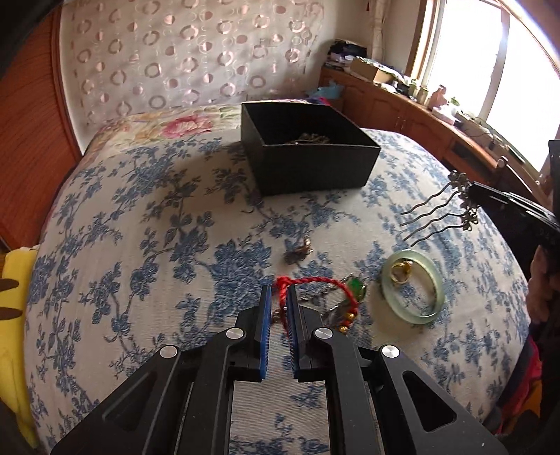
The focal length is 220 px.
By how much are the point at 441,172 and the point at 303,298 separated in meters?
0.39

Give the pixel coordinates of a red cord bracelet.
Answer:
(314,282)

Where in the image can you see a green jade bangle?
[412,287]

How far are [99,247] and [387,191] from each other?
32.5 cm

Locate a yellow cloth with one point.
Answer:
(14, 315)

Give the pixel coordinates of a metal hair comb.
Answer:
[465,185]

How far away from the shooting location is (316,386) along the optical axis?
0.361 ft

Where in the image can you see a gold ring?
[400,271]

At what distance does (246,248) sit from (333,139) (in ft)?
0.67

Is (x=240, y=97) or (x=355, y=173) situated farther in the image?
(x=240, y=97)

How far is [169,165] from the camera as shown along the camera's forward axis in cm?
23.2

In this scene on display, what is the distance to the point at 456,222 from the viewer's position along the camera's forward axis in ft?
0.75

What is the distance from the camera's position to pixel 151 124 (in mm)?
912

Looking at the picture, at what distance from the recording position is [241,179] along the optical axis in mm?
222

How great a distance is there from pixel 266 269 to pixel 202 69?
79.31 inches

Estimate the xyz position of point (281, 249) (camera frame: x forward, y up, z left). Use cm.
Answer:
(17.3, -0.9, -0.2)

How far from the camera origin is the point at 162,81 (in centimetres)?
127.2

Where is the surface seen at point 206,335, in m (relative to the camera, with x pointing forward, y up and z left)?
(0.124, -0.063, 0.047)

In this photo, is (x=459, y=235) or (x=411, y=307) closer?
(x=411, y=307)

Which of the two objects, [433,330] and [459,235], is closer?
[433,330]

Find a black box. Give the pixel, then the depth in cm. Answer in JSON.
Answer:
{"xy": [307, 154], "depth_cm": 18.0}

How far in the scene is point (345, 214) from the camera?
0.21m

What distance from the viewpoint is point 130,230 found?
166 millimetres
